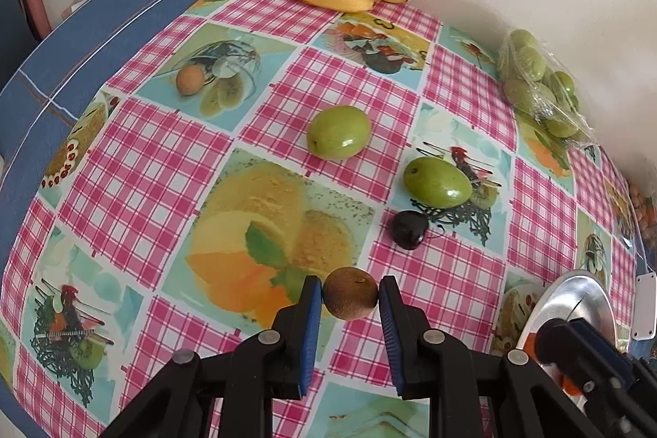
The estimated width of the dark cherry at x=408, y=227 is 1 in.
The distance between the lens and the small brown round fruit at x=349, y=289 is 5 in.
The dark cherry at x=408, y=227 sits 7 in from the camera.
